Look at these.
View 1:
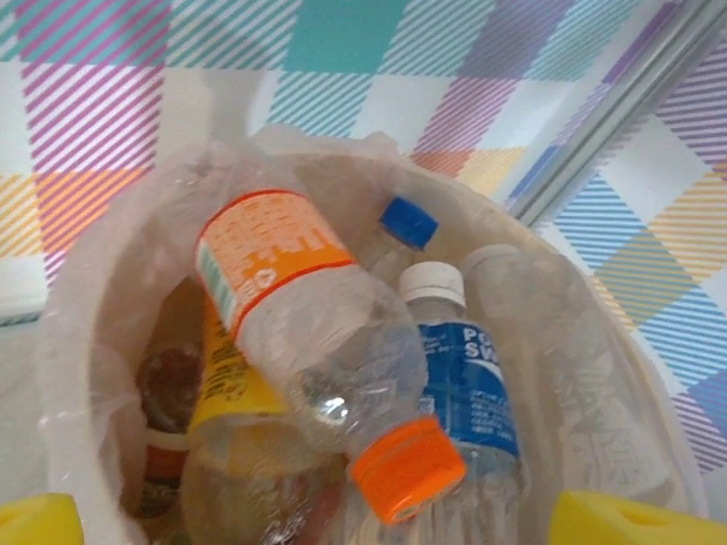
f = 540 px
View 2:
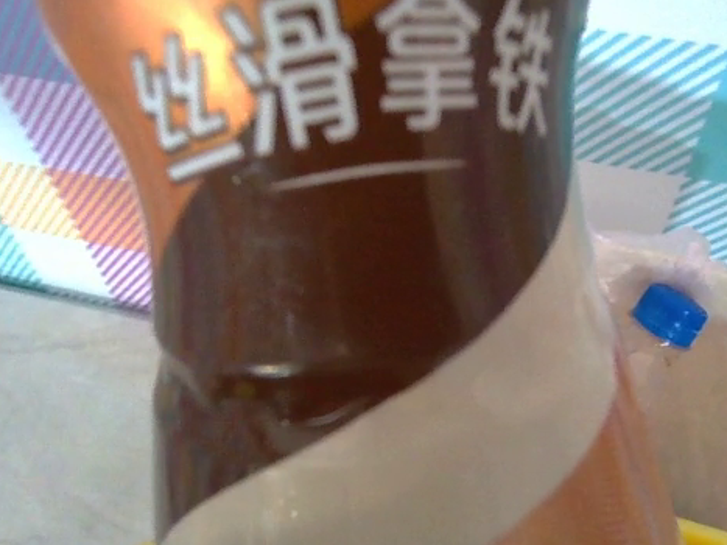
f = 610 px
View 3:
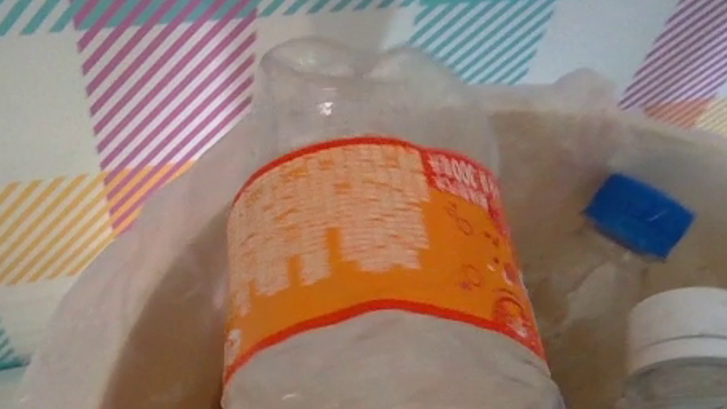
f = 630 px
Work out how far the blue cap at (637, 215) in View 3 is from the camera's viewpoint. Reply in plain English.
Looks like 20.3 cm.
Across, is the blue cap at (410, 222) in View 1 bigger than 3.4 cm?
no
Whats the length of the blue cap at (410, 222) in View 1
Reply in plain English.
Somewhere around 3.1 cm.
